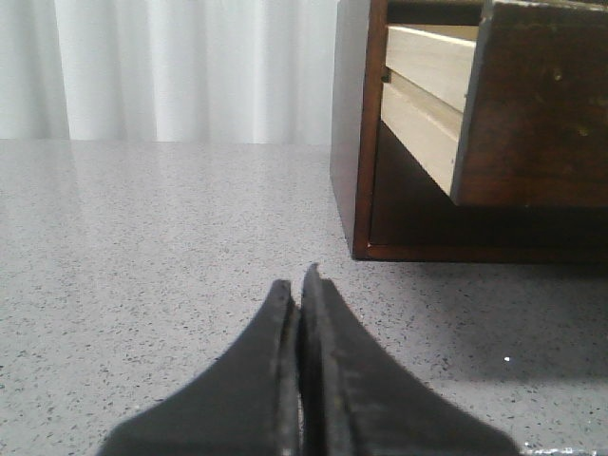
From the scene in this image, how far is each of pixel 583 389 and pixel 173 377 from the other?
214 mm

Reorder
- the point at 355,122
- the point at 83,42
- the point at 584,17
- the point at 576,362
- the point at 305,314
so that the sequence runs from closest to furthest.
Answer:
the point at 305,314 → the point at 584,17 → the point at 576,362 → the point at 355,122 → the point at 83,42

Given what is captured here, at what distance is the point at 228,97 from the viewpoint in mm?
768

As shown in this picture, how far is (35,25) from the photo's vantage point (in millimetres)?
724

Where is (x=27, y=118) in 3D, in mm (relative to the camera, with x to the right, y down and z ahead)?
(-460, -147, 777)

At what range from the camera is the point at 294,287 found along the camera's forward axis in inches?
13.31

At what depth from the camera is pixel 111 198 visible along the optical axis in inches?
20.51

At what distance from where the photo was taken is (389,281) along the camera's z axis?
0.346 metres

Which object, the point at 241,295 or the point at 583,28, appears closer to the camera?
the point at 583,28

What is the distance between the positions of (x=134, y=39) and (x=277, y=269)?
53.5 cm

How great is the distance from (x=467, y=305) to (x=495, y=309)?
0.017 metres

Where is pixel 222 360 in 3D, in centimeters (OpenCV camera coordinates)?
(-1.3, 2.5, 7.6)

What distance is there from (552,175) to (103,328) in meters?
0.258

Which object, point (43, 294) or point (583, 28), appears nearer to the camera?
point (583, 28)

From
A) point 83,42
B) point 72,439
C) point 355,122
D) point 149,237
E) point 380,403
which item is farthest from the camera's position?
point 83,42

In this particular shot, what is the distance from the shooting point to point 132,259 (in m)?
0.376

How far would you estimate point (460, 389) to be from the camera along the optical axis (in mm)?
242

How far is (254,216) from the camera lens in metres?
0.473

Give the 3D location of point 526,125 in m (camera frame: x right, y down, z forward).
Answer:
(0.082, -0.030, 0.174)

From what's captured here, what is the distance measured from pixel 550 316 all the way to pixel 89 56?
72.6 cm

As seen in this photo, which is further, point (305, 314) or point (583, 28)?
point (583, 28)

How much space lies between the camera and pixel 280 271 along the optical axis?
1.182ft

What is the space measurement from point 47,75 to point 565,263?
0.768 metres
